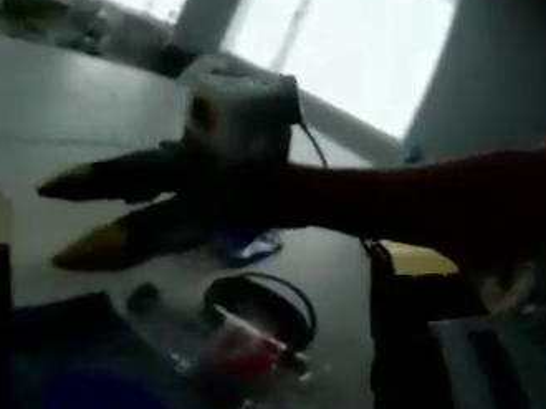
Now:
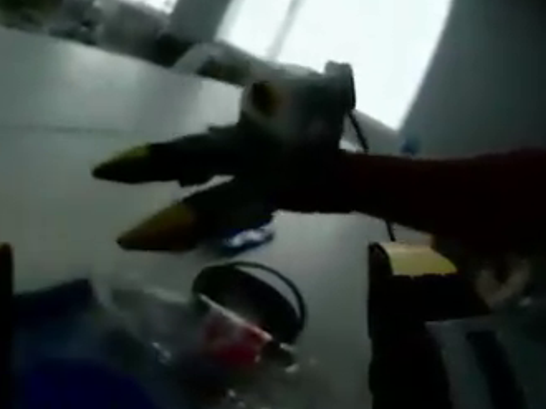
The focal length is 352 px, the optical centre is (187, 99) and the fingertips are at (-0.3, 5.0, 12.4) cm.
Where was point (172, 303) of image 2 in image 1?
[186, 314]
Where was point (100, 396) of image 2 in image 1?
[119, 406]
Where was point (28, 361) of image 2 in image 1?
[46, 371]
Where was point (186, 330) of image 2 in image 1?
[202, 340]
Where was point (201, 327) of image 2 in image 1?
[216, 337]
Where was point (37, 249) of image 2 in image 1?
[48, 260]
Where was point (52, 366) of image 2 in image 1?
[70, 377]
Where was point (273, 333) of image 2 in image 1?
[288, 343]
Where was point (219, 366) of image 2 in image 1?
[236, 376]
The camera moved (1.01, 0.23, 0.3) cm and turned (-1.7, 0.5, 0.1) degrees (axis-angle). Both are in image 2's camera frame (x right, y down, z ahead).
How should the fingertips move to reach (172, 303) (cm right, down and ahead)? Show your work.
Match in image 1: (186, 314)
Lens distortion: too large to triangulate
Depth ~ 26.6 cm
Right of the camera ~ -1.3 cm
Down from the camera ~ 17.6 cm
From the fingertips = (right, down, depth) - fingertips = (-1.3, 17.6, 26.6) - (-0.3, 5.0, 12.4) = (-1.0, 12.6, 14.2) cm
Between the fingers? no
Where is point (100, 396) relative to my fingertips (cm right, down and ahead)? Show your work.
Match in image 1: (119, 406)
Lens distortion: too large to triangulate
Depth ~ 14.7 cm
Right of the camera ~ -5.2 cm
Down from the camera ~ 17.5 cm
From the fingertips = (right, down, depth) - fingertips = (-5.2, 17.5, 14.7) - (-0.3, 5.0, 12.4) = (-4.9, 12.5, 2.3) cm
Between the fingers? no
